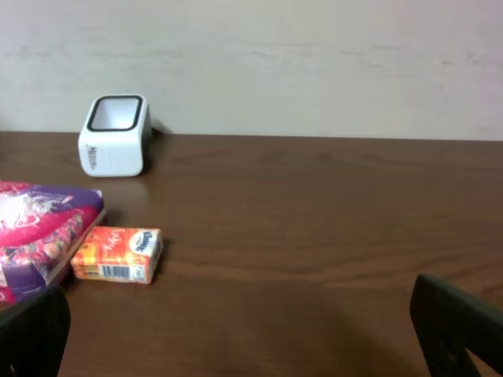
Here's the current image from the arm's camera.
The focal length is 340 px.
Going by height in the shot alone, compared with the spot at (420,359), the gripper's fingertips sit higher.
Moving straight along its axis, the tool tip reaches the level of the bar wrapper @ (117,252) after 7.1 inches.
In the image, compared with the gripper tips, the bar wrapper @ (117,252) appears higher.
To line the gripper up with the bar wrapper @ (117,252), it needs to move 4.1 inches left.
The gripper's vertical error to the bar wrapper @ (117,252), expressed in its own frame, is 4.3 inches down.
